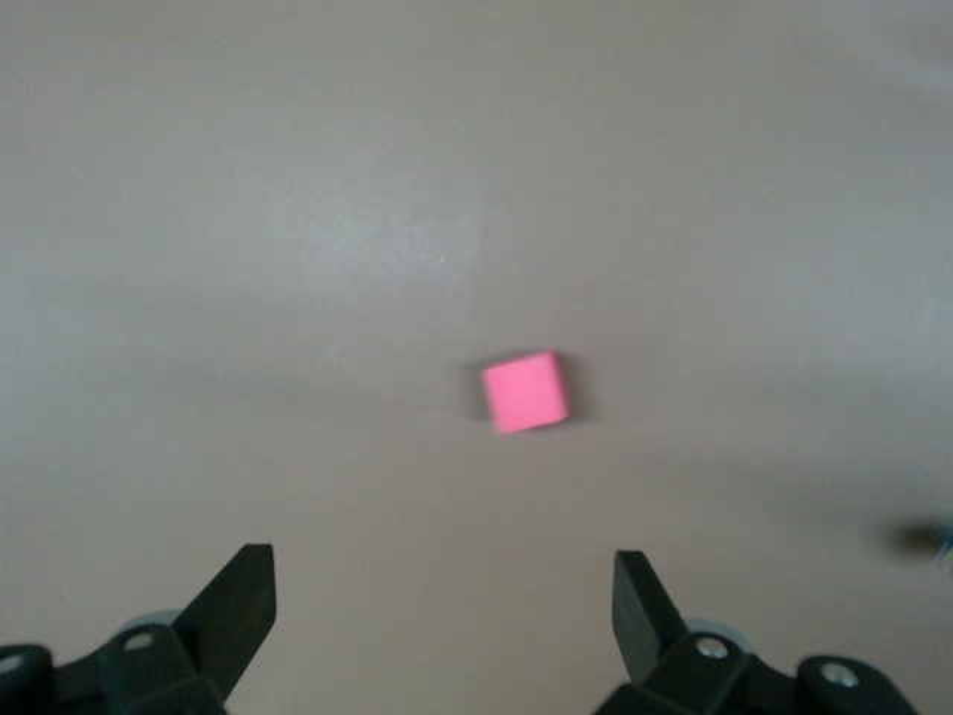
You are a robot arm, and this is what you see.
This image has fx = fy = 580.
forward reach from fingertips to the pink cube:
34 cm
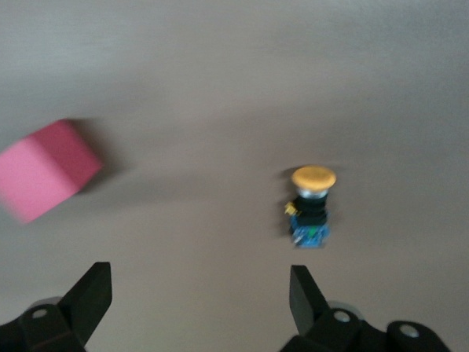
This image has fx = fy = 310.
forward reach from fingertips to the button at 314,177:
13 cm
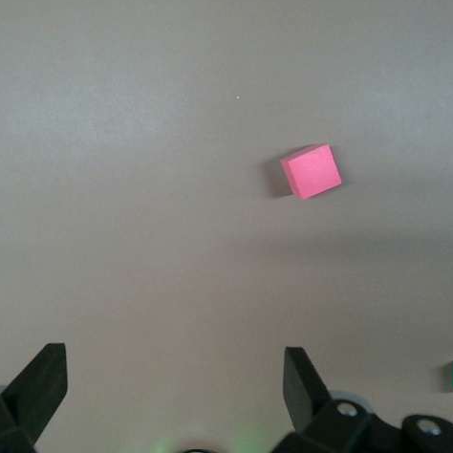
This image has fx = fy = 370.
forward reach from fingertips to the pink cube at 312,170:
36 cm
